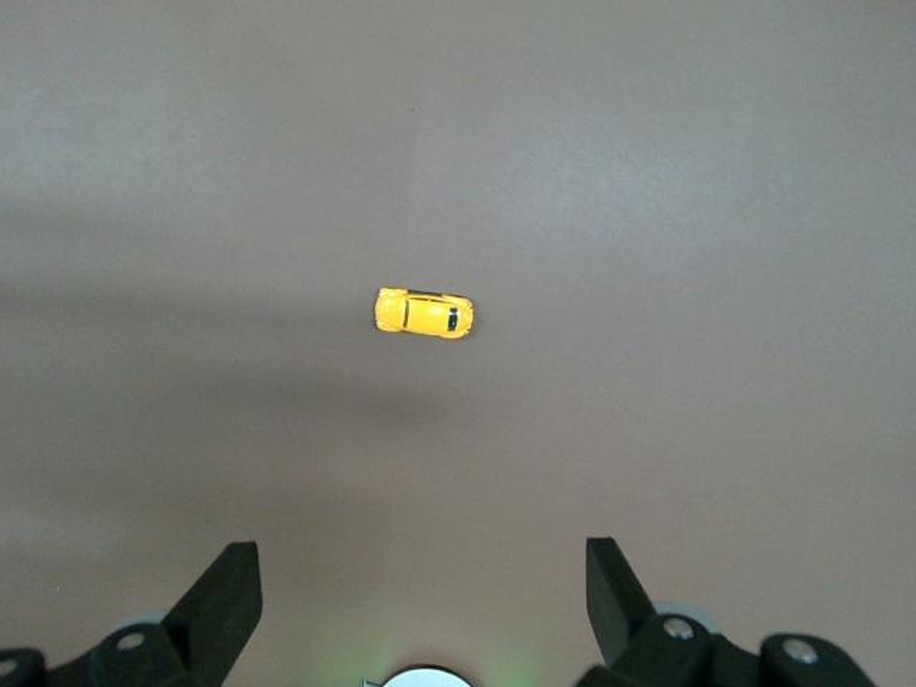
What is the distance between the camera and the yellow-orange beetle car? Tell me briefly.
Answer: Approximately 58.3 centimetres.
Please work out how wide the yellow-orange beetle car is. Answer in a sentence.
Answer: My estimate is 4.4 centimetres.
Please tell me how long the yellow-orange beetle car is. Tell me briefly.
Answer: About 10.5 centimetres.
